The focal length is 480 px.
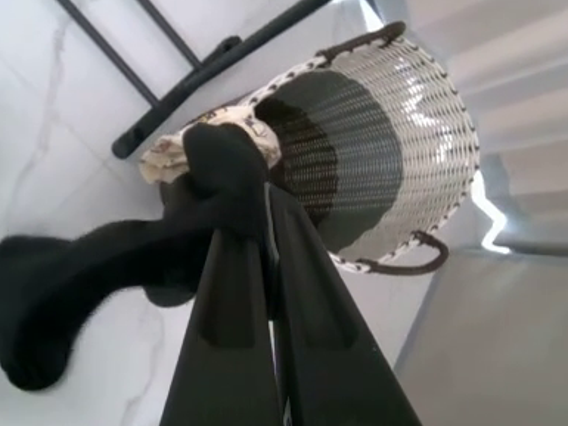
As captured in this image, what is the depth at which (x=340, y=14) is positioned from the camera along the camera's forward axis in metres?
1.34

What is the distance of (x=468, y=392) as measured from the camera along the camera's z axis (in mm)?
1225

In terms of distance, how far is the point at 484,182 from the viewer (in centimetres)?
159.5

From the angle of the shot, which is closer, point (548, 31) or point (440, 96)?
point (440, 96)

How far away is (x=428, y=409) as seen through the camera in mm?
1250

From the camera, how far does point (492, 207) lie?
65.31 inches

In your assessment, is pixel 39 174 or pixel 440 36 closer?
pixel 39 174

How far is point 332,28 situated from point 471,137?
594mm

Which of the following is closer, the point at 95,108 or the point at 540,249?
the point at 95,108

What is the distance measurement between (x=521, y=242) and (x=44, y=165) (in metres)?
1.43

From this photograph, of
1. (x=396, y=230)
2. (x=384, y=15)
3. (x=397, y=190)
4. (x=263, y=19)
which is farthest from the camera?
(x=384, y=15)

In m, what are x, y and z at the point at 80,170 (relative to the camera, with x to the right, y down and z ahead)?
(-0.393, -0.083, 0.875)

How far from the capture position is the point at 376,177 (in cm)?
101.8

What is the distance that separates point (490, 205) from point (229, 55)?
3.762 ft

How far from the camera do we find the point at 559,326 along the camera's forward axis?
1.23 metres

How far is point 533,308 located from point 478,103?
561 millimetres

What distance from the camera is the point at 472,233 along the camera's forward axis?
5.404ft

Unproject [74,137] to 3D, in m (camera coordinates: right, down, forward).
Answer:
(-0.404, -0.145, 0.873)

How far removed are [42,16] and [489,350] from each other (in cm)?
128.2

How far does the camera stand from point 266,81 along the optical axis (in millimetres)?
1173

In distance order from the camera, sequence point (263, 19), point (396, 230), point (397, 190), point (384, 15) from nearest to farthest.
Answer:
point (396, 230), point (397, 190), point (263, 19), point (384, 15)

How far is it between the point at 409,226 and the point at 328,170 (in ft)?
1.00

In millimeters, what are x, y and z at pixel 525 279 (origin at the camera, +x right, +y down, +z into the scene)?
(639, 178, 1372)
